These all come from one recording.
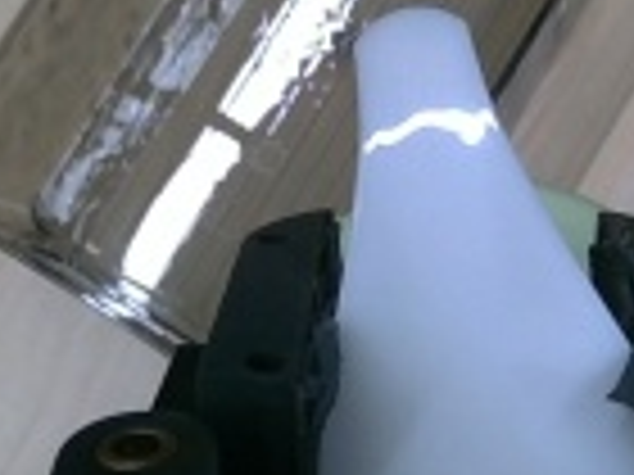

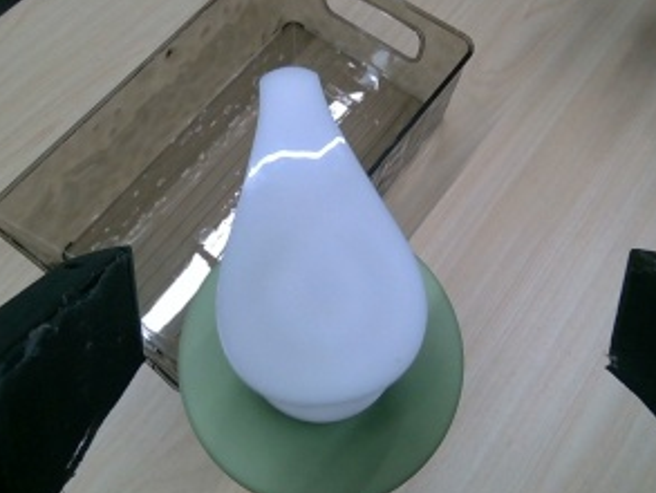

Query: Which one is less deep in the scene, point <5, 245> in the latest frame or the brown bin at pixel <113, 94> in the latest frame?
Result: brown bin at pixel <113, 94> in the latest frame
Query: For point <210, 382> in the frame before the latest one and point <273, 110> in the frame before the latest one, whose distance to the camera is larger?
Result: point <273, 110> in the frame before the latest one
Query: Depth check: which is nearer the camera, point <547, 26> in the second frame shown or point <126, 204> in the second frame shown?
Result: point <126, 204> in the second frame shown
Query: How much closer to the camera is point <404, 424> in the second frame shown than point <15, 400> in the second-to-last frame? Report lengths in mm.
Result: 272
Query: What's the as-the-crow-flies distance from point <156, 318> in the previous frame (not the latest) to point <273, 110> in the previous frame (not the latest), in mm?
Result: 94
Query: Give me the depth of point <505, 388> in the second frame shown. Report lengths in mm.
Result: 305
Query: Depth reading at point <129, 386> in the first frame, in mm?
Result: 393
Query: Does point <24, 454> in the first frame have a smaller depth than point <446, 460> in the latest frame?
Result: No
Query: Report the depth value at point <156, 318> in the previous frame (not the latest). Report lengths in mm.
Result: 380
